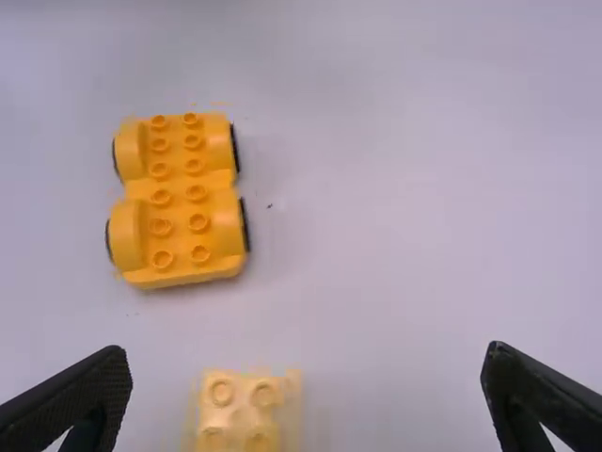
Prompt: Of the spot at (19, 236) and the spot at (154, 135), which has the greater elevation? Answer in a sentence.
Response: The spot at (154, 135) is higher.

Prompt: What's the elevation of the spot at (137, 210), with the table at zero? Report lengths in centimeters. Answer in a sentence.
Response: Its height is 3.1 centimeters.

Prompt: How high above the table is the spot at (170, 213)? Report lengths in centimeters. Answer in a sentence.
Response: It's 2.2 centimeters up.

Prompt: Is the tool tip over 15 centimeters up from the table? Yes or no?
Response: No.

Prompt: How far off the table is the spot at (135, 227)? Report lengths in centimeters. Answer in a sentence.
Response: It's 3.2 centimeters up.

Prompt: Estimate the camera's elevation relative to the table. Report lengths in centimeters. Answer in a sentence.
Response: It's 17.0 centimeters up.

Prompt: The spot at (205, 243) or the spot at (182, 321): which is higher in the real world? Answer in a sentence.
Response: The spot at (205, 243) is higher.

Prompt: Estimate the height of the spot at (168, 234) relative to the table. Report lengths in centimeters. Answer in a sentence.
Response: Its height is 2.4 centimeters.

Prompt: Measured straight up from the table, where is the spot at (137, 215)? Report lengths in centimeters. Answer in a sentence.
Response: It's 3.1 centimeters up.

